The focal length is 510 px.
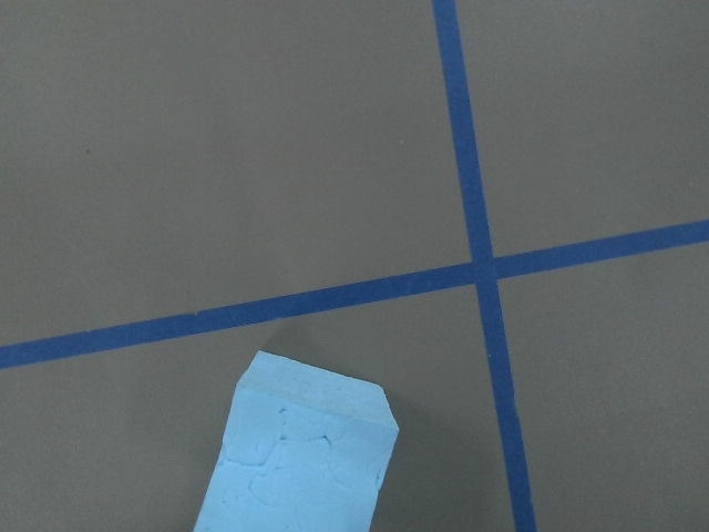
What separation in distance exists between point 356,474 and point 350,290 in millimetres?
82

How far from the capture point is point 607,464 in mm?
242

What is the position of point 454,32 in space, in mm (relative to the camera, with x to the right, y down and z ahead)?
(44, -104, 228)

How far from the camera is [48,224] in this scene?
0.22 meters

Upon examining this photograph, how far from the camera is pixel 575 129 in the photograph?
233 millimetres

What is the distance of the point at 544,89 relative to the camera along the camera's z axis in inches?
9.10

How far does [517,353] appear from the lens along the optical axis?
23.7 centimetres

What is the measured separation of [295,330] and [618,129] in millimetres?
173

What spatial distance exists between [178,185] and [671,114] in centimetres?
22.5

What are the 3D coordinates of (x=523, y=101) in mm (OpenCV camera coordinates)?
(76, -75, 231)

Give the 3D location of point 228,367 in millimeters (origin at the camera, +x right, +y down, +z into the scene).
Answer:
(-56, 45, 231)

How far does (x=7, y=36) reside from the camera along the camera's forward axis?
0.22 metres

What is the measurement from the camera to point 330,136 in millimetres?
228

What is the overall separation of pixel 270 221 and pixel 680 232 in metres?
0.19

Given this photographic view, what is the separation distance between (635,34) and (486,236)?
113 millimetres

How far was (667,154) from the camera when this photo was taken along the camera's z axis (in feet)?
0.77

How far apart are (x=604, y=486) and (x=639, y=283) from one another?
0.10m

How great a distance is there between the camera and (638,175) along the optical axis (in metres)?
0.24
